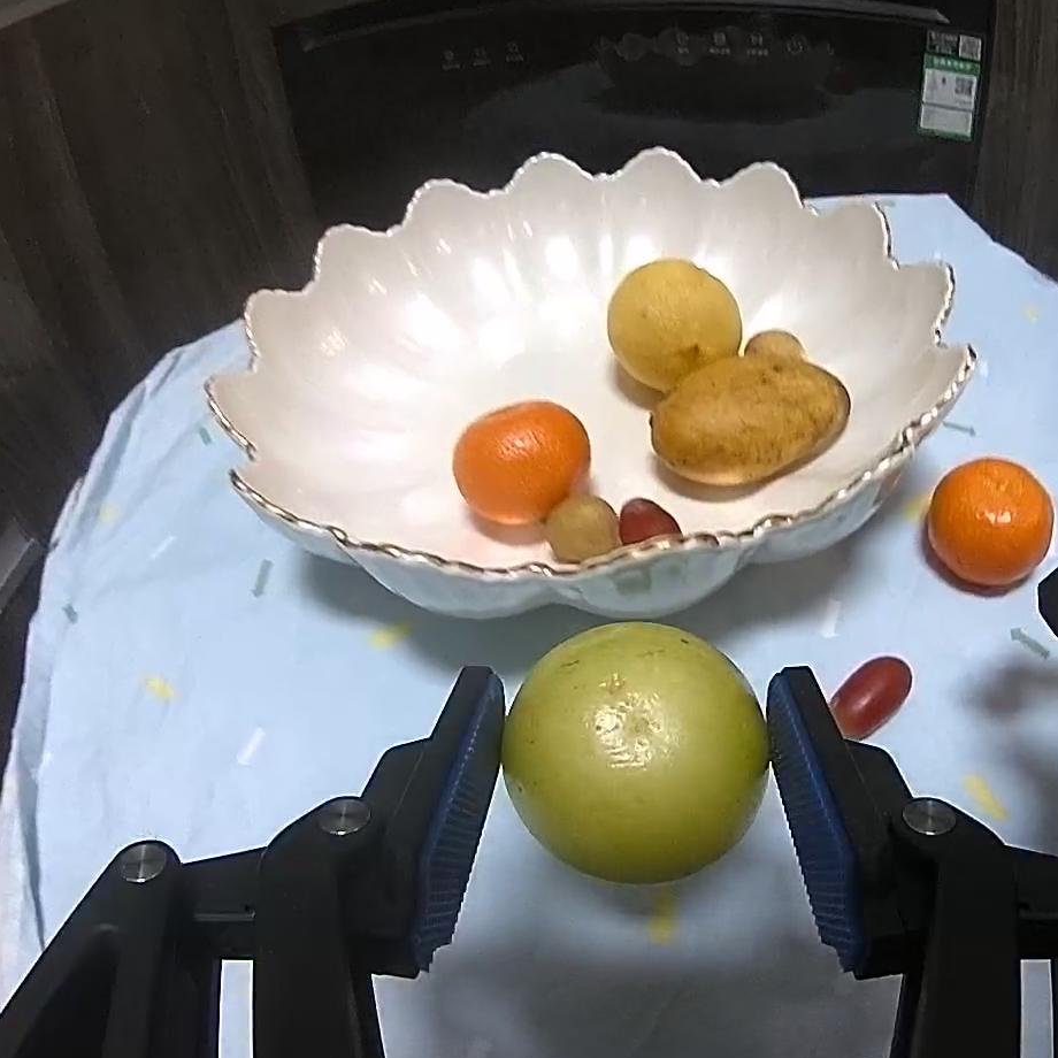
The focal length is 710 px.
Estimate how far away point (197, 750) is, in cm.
18.9
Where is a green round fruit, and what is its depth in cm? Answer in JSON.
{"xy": [636, 751], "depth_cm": 9.9}
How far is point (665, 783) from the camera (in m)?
0.098
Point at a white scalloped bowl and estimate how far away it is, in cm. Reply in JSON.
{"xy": [368, 365], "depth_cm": 29.5}
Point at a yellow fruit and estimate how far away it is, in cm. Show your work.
Position in the image: (674, 324)
Edge pixels: (612, 352), (727, 287)
Size in the image = √((727 - 612)² + (352 - 287)²) = 132 px
Physical size ≈ 5.2 cm
Distance from the camera = focal length · physical size / size in the image = 710 · 5.2 / 132 = 28.0 cm
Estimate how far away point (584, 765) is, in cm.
9.9
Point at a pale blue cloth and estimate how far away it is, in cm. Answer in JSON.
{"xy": [206, 700], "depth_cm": 20.2}
